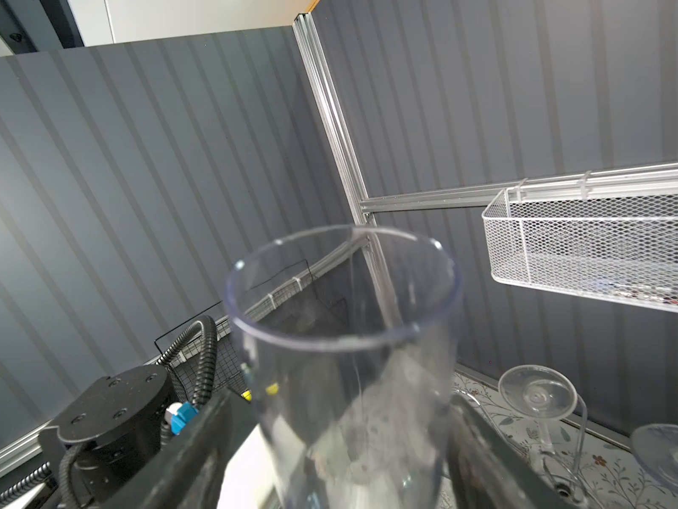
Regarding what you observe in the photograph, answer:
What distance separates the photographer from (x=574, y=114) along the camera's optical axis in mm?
400

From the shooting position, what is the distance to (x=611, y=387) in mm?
530

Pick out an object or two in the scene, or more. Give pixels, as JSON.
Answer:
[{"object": "bowl", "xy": [343, 309]}]

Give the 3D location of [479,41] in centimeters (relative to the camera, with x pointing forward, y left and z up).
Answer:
(45.0, -22.5, 32.0)

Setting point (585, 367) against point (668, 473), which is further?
point (585, 367)

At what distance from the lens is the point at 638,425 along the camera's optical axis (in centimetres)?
52.3

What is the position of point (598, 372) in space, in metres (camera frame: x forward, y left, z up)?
(0.537, -0.485, -0.206)

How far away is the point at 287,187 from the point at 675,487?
0.724 metres

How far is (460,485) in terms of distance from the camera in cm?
8.2

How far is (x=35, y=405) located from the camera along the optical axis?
503mm

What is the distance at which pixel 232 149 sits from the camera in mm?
654

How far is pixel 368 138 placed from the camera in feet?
2.417

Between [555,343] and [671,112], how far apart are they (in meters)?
0.409

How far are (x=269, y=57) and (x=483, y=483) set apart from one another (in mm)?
822

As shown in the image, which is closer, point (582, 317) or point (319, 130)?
point (582, 317)

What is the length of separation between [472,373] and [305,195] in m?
0.630

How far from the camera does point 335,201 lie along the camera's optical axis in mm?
821

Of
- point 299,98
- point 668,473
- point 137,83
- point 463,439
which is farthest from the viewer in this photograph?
point 299,98
